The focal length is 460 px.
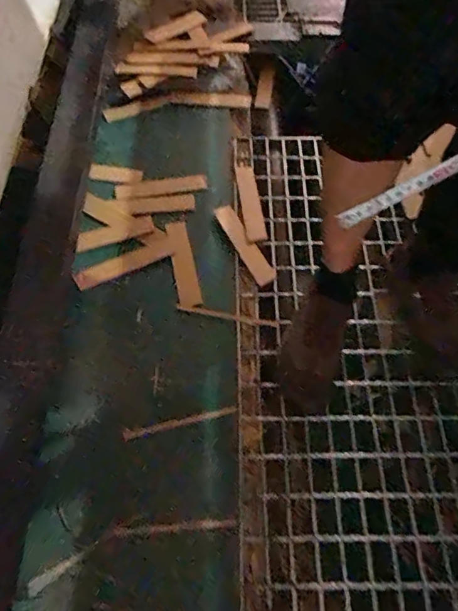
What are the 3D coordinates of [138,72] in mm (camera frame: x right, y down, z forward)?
(-211, -548, 1082)

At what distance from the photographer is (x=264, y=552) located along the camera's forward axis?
649 mm

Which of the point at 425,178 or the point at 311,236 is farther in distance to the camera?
the point at 311,236

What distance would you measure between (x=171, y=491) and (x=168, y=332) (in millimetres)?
260

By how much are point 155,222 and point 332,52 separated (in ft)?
2.146

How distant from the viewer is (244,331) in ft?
2.625

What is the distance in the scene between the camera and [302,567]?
0.637m

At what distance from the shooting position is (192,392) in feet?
2.482

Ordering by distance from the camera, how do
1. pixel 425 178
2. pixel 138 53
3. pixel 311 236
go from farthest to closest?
1. pixel 138 53
2. pixel 311 236
3. pixel 425 178

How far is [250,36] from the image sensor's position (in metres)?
1.195

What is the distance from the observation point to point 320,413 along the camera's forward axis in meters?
0.733

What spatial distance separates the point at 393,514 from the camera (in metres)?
0.665

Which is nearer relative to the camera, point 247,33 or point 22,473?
point 22,473

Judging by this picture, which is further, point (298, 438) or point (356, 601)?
point (298, 438)

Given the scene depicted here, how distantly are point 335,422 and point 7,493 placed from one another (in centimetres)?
49.5

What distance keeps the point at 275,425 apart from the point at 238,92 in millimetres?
818

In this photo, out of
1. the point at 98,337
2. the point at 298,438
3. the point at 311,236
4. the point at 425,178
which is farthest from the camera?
the point at 311,236

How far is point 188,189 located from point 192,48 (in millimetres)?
416

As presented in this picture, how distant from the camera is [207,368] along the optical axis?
77.4 centimetres

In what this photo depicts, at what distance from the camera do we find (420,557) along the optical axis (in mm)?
635

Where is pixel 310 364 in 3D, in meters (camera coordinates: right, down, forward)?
(0.136, 0.099, 0.768)

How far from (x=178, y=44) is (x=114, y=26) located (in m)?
0.164

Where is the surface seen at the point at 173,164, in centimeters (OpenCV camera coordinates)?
(-12.0, -30.4, 99.3)
